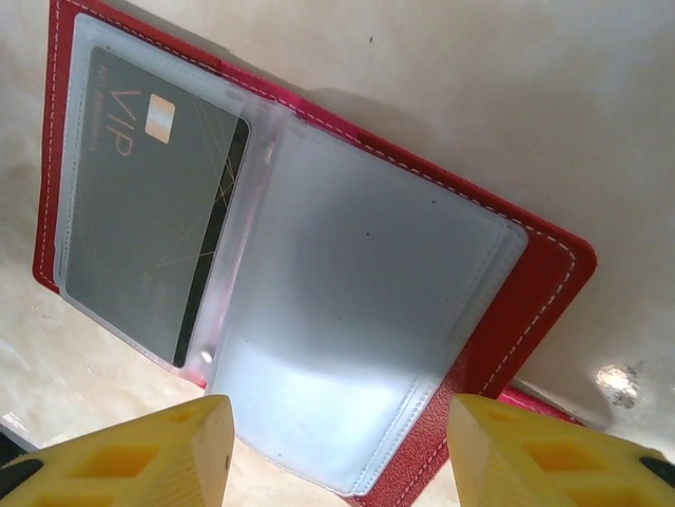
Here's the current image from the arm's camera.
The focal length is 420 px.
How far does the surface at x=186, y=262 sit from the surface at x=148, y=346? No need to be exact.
Approx. 0.04 meters
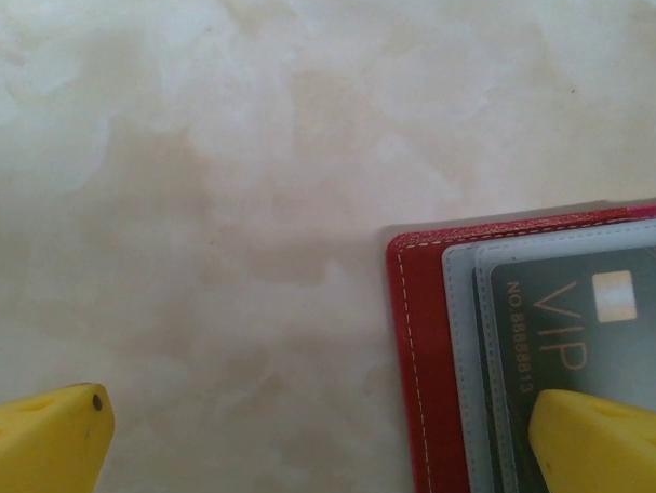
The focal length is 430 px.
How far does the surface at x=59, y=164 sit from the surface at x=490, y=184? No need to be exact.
Approx. 0.11 meters
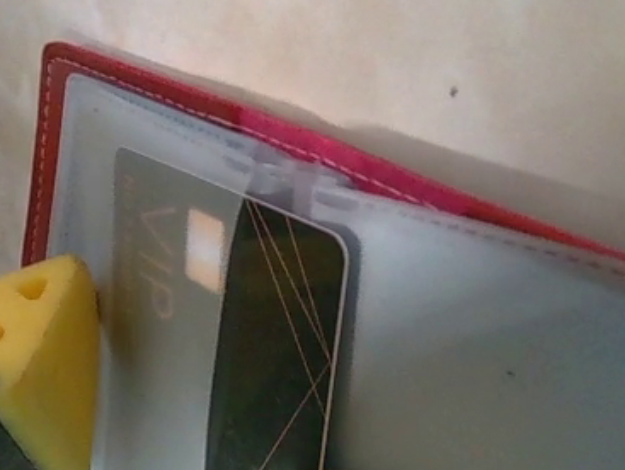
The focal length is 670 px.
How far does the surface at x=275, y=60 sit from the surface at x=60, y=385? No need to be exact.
Approx. 0.06 meters
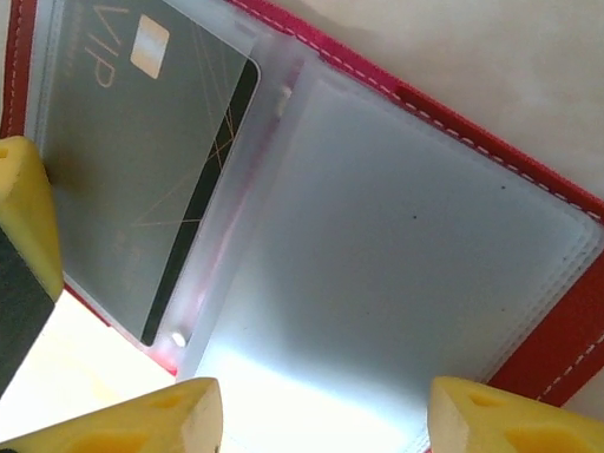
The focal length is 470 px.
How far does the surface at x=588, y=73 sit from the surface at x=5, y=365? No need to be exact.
Approx. 0.13 meters
